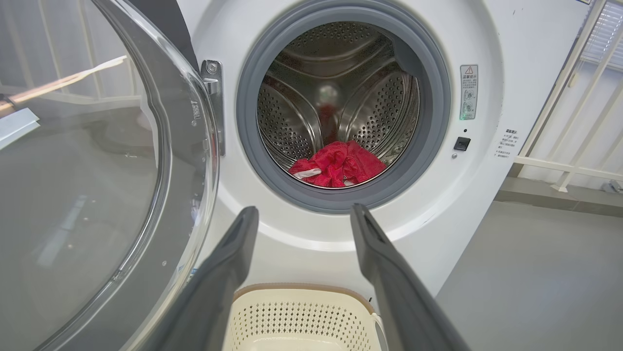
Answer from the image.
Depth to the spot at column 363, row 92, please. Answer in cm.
63.4 cm.

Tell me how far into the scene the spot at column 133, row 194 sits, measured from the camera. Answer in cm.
21.5 cm.

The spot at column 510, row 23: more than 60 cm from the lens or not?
No.

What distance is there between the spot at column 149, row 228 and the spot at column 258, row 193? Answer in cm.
18.0 cm.

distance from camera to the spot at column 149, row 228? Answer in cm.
23.9 cm.

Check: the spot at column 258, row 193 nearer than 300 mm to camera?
No.

